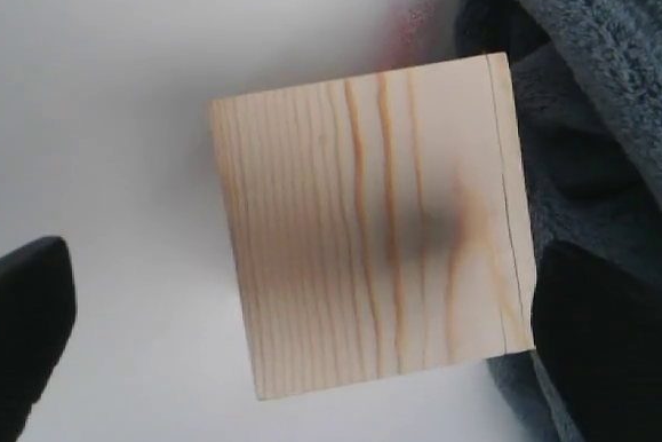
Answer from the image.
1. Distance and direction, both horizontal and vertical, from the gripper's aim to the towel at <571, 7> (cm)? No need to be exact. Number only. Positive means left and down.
(-7, -6)
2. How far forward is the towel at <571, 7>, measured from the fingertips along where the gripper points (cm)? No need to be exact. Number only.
5
